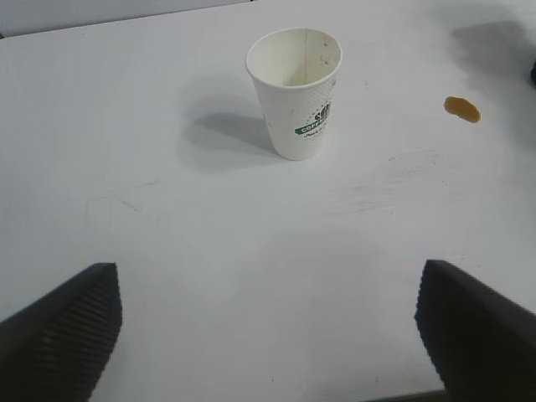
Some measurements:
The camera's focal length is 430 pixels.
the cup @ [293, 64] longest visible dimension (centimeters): 12.3
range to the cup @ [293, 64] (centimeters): 47.0
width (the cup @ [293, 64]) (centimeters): 7.6
